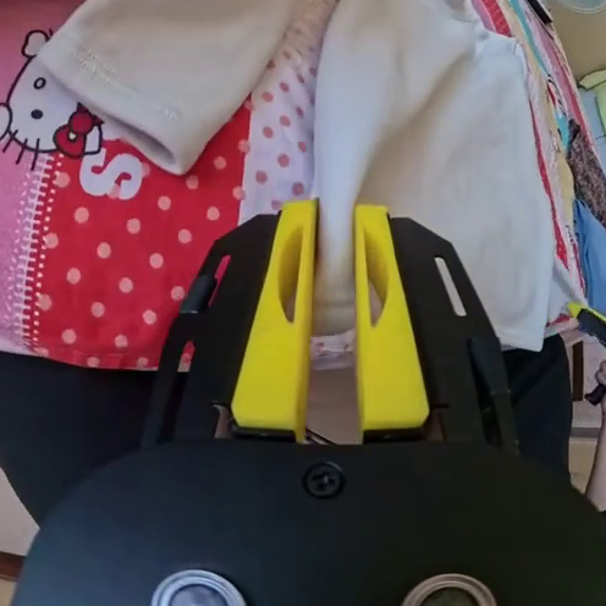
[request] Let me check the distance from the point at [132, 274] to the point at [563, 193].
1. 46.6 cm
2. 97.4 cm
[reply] 2
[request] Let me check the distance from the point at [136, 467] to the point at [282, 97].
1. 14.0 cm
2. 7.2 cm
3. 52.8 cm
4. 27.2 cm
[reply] 4
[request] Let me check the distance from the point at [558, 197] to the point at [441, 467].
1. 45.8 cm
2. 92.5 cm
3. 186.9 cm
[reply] 2
